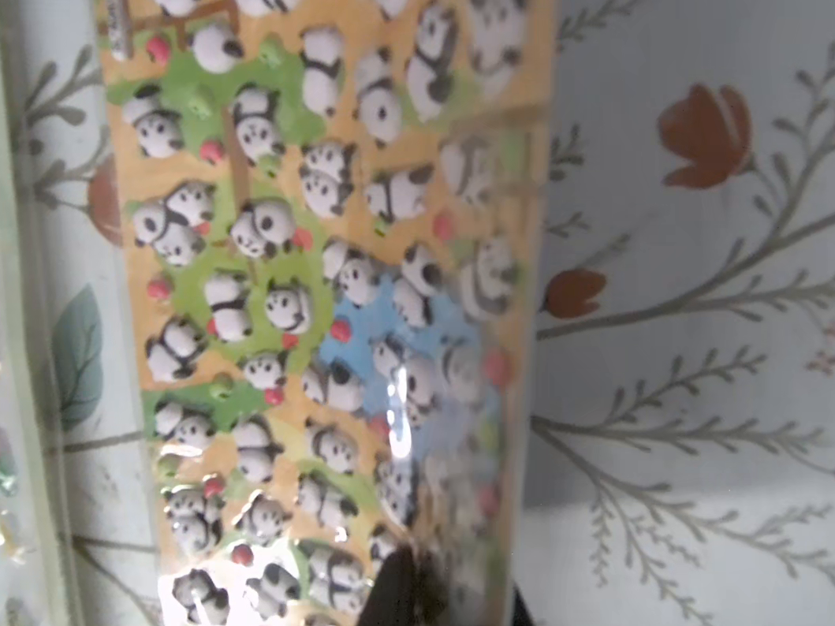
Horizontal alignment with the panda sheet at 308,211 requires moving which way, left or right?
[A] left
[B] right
A
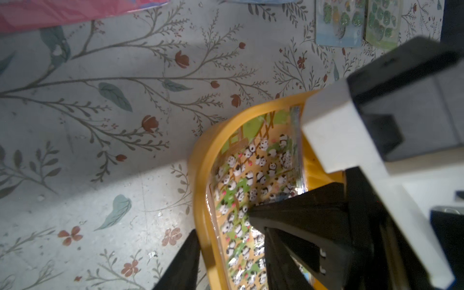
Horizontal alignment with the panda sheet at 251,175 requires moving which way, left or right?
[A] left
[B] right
B
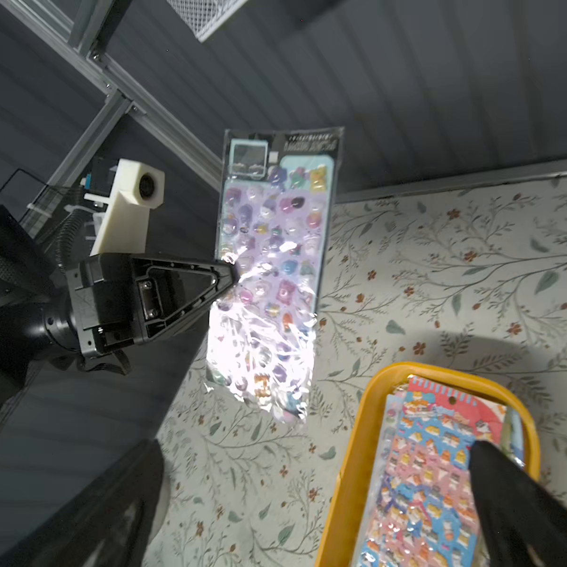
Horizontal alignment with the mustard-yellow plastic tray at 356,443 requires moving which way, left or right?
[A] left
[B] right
B
